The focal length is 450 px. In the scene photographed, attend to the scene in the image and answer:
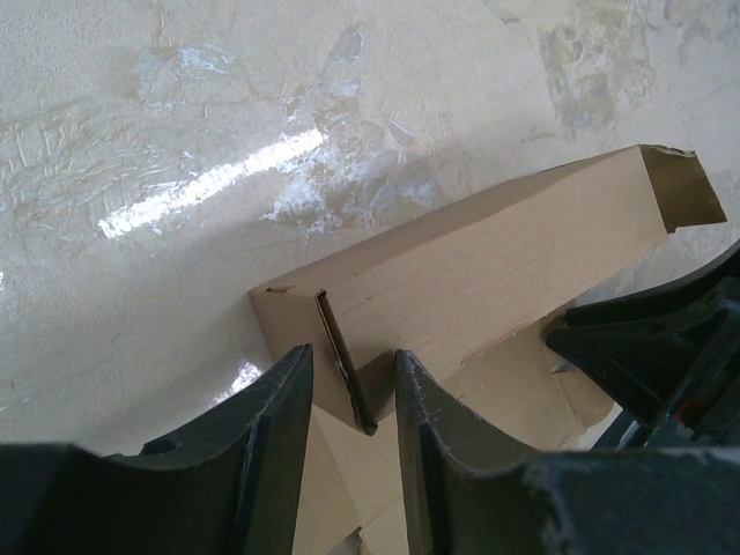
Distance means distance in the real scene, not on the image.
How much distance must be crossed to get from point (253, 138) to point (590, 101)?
0.874ft

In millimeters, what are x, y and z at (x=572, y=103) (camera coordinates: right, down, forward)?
(146, -132, 333)

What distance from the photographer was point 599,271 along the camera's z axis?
0.199 m

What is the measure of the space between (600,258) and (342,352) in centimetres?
13.0

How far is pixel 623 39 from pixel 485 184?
203mm

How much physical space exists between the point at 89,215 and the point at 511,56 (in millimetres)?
270

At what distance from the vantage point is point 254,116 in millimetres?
215

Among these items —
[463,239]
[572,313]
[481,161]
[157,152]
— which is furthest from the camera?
[572,313]

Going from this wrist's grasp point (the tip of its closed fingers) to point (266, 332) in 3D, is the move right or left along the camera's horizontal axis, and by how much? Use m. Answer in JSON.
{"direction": "left", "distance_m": 0.044}

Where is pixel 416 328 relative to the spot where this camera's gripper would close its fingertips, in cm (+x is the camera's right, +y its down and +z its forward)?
(2.1, -0.8, 0.5)

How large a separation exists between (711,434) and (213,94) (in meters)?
0.303

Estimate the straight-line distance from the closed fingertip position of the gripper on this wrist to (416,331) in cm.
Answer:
2.3

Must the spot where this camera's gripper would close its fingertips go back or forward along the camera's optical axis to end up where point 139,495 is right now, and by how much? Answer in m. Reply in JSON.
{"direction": "back", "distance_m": 0.104}

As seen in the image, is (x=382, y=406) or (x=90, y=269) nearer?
(x=382, y=406)

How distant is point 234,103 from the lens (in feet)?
0.691

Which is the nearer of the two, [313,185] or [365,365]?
[365,365]

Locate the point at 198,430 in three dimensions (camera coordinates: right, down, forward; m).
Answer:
(-0.032, 0.027, 0.080)

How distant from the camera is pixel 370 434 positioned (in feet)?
0.472

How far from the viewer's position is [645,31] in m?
0.381

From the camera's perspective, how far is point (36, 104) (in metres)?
0.173

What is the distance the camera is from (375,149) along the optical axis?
0.249 metres

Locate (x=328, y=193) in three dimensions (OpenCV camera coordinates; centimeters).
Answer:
(-2.5, -4.6, 23.5)

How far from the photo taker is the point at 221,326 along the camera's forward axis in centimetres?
20.9

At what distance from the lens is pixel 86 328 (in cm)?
18.2

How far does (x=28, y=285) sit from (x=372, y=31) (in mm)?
206

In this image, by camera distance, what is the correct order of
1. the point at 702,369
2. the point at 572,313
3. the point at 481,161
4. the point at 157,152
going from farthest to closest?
1. the point at 572,313
2. the point at 481,161
3. the point at 702,369
4. the point at 157,152

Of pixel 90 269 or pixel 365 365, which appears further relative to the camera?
pixel 90 269
